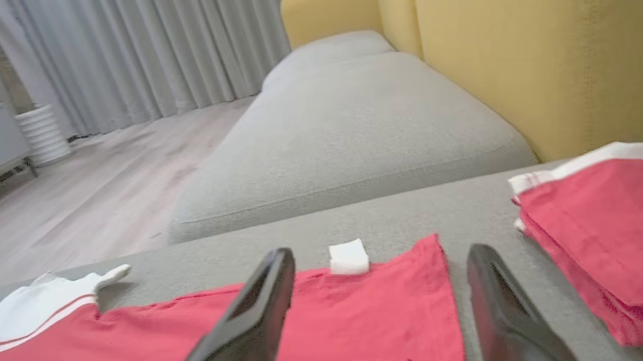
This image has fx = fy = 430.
What is the Euclidean distance between the point at (96, 205) and the yellow backrest at (601, 8)?
Approximately 2.04 m.
Work out how far the point at (554, 81) is from the camera's viewpoint.
It's roughly 0.55 m from the lens.
Is the point at (231, 70) less than 3 m from the camera?
No
Check which of the yellow backrest at (601, 8) and the point at (462, 39) is farther from the camera.
The point at (462, 39) is more distant.
